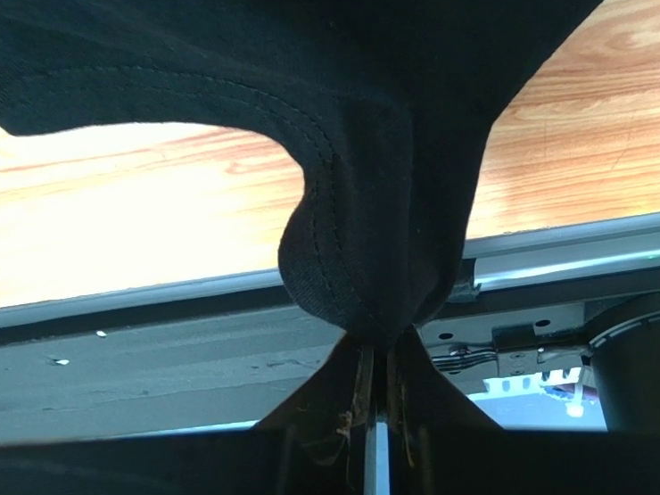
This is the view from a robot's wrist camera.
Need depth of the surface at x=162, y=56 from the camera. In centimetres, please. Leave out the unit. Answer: 13.5
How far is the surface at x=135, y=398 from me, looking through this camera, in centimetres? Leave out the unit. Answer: 30.8
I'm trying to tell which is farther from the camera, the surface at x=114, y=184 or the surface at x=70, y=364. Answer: surface at x=70, y=364
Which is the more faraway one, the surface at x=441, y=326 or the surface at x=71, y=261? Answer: surface at x=441, y=326
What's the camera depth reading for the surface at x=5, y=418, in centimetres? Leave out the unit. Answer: 32.8
